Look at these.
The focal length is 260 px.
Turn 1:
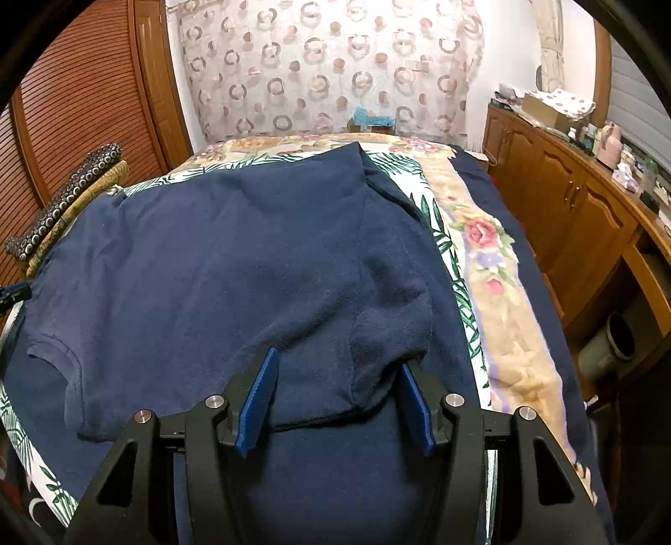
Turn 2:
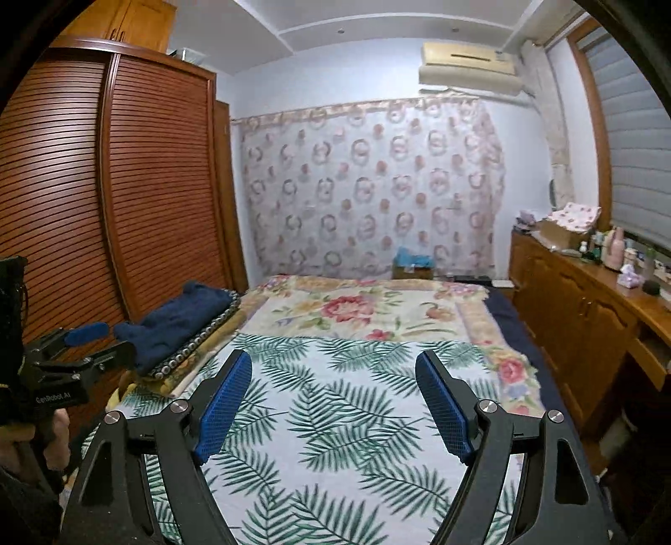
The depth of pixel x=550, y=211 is 63 inches.
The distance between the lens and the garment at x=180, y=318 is 18 inches.
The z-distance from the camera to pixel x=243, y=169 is 84 inches.
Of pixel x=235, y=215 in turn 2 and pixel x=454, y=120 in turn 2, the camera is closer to pixel x=454, y=120 in turn 2.
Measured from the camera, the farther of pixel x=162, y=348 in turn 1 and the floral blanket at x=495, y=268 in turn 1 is the floral blanket at x=495, y=268 in turn 1.
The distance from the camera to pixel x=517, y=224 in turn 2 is 67 inches.
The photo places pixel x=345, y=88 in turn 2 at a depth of 67 inches.
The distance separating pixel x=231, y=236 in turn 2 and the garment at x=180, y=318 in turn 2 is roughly 45 inches.
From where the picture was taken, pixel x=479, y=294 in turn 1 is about 19 inches away.
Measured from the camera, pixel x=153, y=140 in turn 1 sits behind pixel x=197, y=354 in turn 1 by 32 inches.
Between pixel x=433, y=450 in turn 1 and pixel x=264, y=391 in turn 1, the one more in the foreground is pixel x=433, y=450 in turn 1.
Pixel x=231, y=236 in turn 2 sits 59 inches from the camera.
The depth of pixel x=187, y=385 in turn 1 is 4 inches.
